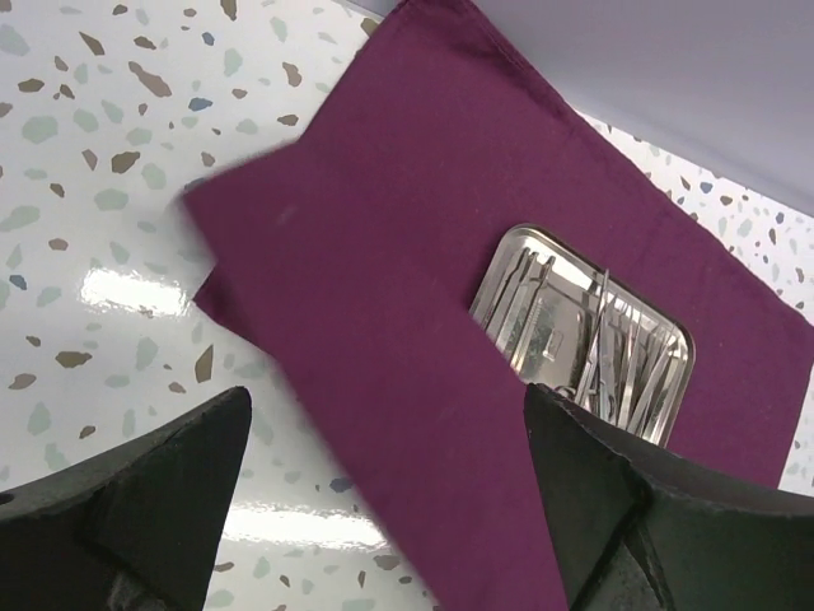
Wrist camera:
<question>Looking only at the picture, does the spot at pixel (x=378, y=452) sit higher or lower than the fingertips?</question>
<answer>lower</answer>
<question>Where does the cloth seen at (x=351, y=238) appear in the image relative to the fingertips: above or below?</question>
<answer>above</answer>
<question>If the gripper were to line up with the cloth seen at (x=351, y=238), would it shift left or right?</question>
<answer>left</answer>
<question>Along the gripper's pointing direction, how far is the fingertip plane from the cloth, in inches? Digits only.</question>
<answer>8.4</answer>
